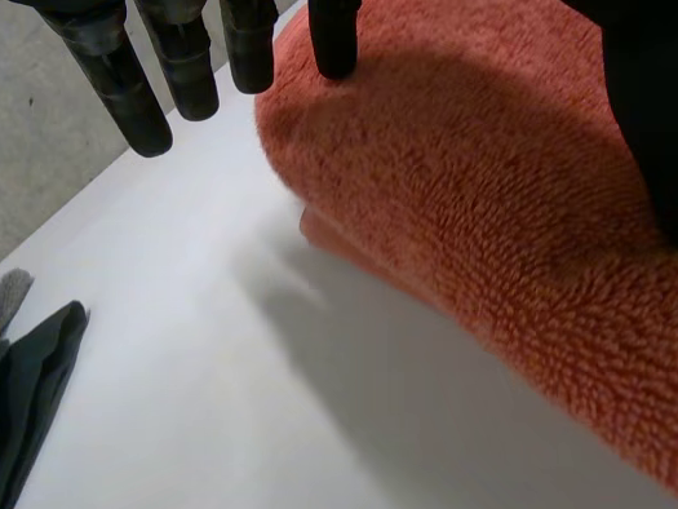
farther of the point at (x=475, y=395) and the point at (x=142, y=324): The point at (x=142, y=324).
lens-to-point at (x=300, y=292) distance: 20.7 centimeters.
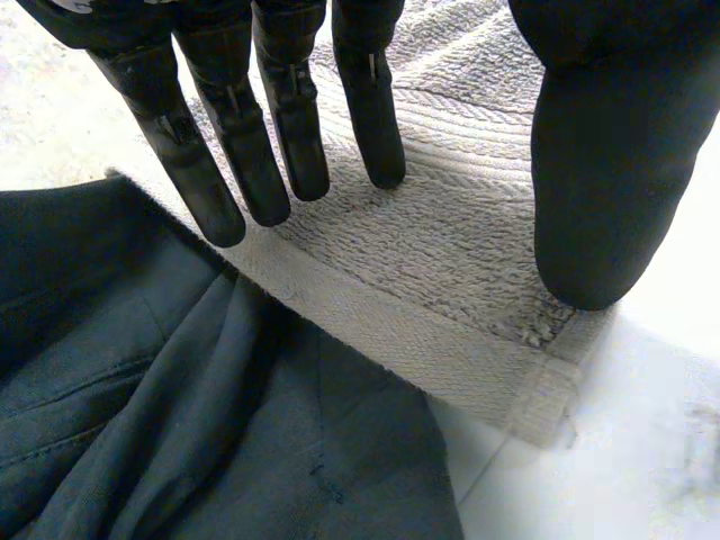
lens-to-point at (x=79, y=119) distance: 48.4 centimeters.
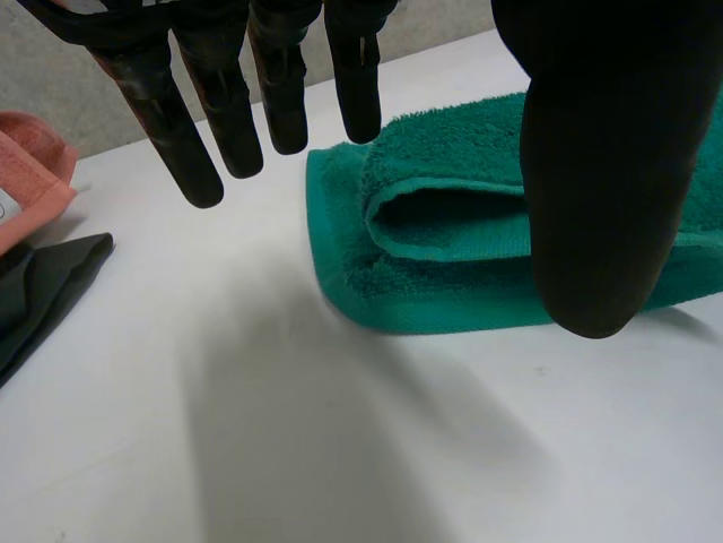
lens-to-point at (x=261, y=496) distance: 15.0 centimeters.
